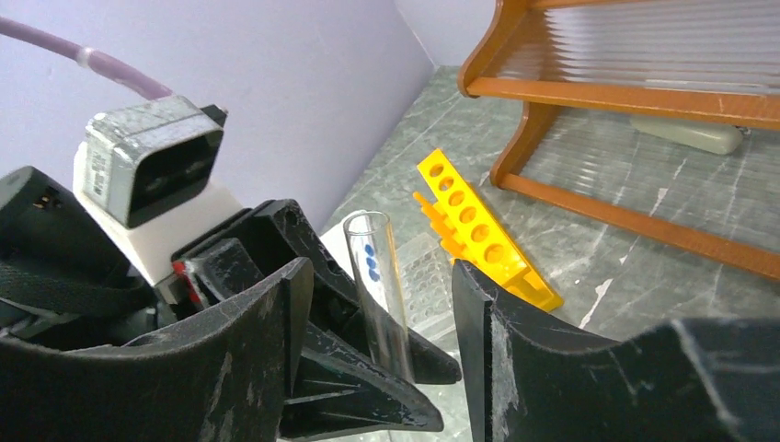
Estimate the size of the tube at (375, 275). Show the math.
Real size: about 7.2 cm
Endpoints: (365, 212), (392, 373)
Size in the image = sqrt((392 - 365)^2 + (373 - 212)^2) = 163 px
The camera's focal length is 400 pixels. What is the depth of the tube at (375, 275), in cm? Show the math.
Depth = focal length * real size / size in the image = 400 * 7.2 / 163 = 17.7 cm
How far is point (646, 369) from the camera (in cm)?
4.2
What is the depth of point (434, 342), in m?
0.493
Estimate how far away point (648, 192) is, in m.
0.428
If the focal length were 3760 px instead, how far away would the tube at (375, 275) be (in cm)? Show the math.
Depth = focal length * real size / size in the image = 3760 * 7.2 / 163 = 166.1 cm
